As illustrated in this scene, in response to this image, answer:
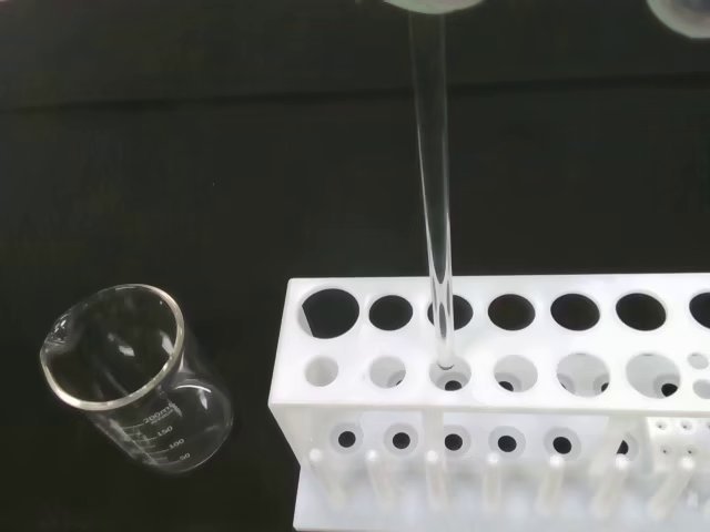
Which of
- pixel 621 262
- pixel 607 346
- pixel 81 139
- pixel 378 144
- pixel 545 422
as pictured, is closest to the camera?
pixel 607 346

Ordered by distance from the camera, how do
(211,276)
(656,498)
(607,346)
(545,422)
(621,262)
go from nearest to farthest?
1. (607,346)
2. (656,498)
3. (545,422)
4. (621,262)
5. (211,276)

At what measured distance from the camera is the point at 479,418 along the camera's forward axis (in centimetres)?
38.0

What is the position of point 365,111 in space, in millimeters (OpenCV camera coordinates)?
(6, -126, 548)

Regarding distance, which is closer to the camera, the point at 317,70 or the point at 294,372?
the point at 294,372

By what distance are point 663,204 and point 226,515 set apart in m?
0.339

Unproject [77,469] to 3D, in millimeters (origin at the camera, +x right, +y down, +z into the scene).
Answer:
(-163, 117, 396)

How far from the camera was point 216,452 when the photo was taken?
1.285ft

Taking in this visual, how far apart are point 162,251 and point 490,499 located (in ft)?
0.933

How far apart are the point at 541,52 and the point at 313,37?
0.660 ft

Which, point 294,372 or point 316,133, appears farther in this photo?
point 316,133

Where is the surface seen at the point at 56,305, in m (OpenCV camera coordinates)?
(-0.207, 0.026, 0.469)

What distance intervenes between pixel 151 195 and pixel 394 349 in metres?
0.285

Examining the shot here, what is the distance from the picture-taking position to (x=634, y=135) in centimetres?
49.7

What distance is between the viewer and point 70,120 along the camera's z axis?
0.586 metres

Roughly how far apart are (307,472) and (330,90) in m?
0.327

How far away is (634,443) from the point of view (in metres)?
0.363

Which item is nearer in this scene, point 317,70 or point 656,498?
point 656,498

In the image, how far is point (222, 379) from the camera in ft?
1.297

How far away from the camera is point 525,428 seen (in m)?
0.374

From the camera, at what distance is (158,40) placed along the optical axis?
641 mm

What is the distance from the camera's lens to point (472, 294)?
1.082ft

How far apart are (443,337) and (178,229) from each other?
0.262 metres
